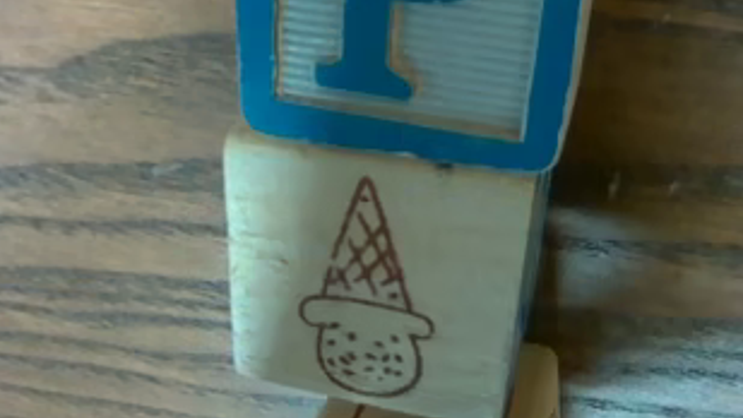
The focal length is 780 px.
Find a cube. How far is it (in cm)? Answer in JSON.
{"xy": [385, 241], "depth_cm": 7.5}
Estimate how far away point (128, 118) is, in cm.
11.3
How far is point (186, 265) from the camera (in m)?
0.122
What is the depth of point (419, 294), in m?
0.077
